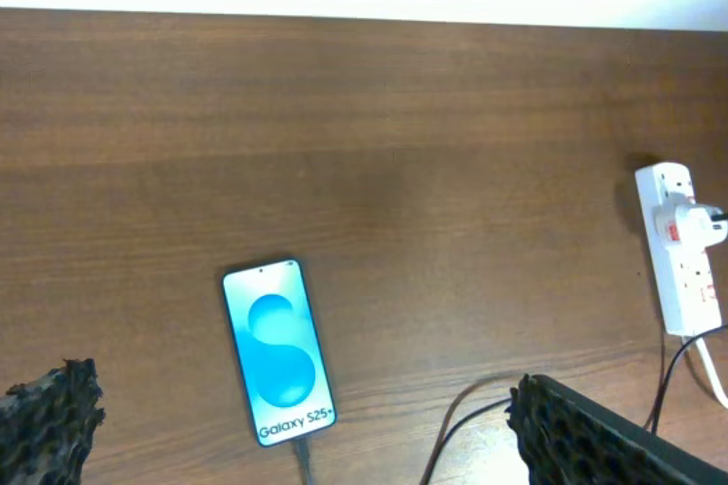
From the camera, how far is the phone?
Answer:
16.3 inches
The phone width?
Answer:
2.9 inches
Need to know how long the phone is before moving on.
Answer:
6.2 inches
